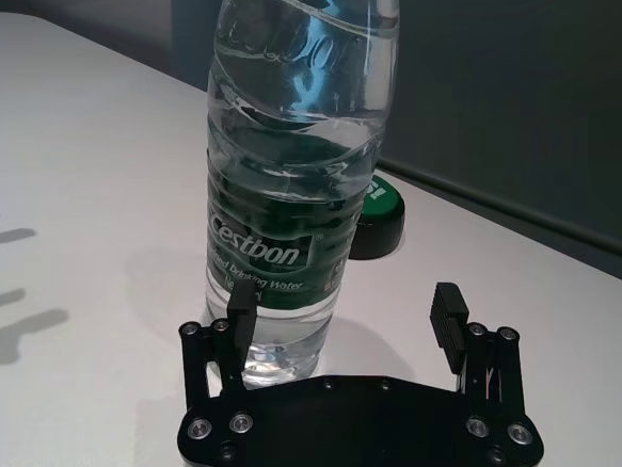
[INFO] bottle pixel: [294, 173]
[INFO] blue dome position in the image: can't see any blue dome
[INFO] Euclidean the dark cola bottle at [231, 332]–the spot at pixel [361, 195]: not in frame
